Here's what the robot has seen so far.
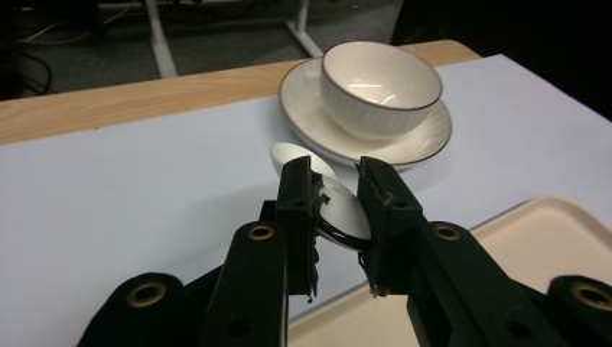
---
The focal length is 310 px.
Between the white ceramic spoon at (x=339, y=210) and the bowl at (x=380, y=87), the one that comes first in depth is the white ceramic spoon.
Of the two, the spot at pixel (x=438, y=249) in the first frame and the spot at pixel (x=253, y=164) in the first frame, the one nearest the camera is the spot at pixel (x=438, y=249) in the first frame.
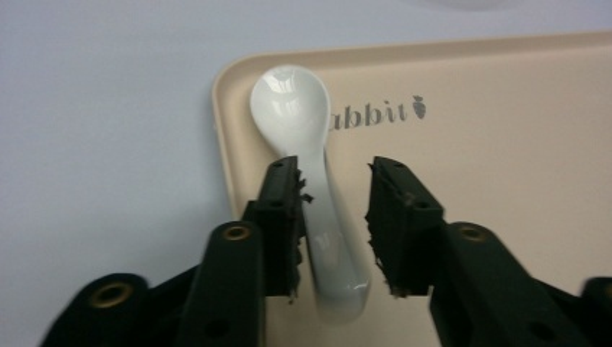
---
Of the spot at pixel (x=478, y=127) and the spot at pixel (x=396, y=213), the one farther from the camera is the spot at pixel (x=478, y=127).
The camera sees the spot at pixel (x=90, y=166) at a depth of 15.4 centimetres.
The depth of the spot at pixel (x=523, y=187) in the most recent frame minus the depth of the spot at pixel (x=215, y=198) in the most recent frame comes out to 2.6 centimetres.
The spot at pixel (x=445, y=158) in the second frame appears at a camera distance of 18.2 centimetres.
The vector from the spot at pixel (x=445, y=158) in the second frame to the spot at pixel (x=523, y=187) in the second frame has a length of 4.7 centimetres.
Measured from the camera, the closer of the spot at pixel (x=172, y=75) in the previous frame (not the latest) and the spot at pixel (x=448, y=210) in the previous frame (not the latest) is the spot at pixel (x=448, y=210) in the previous frame (not the latest).
